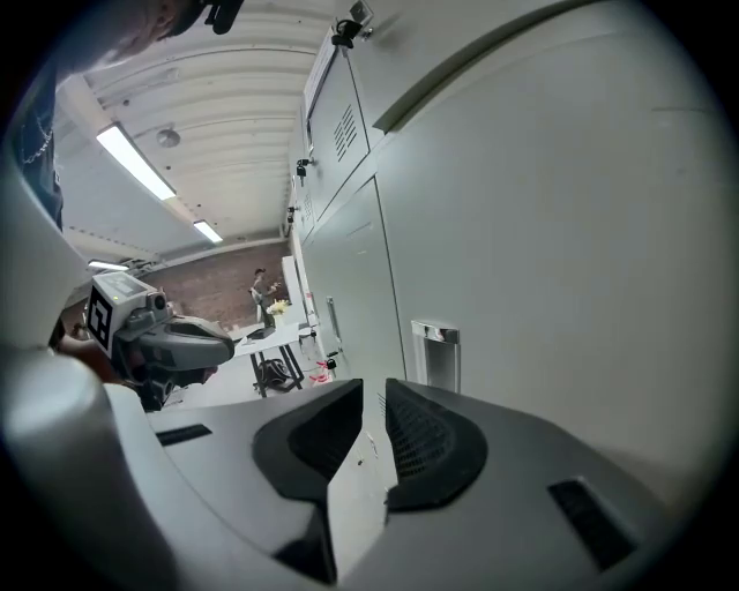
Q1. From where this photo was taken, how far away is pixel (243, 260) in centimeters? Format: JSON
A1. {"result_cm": 399.8}

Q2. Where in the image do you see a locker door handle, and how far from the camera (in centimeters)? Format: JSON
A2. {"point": [437, 353], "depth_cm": 14.1}

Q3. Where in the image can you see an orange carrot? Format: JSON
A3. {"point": null}

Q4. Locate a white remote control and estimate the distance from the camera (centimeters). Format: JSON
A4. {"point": null, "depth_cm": null}

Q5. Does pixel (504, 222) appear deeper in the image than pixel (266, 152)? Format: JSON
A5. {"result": false}

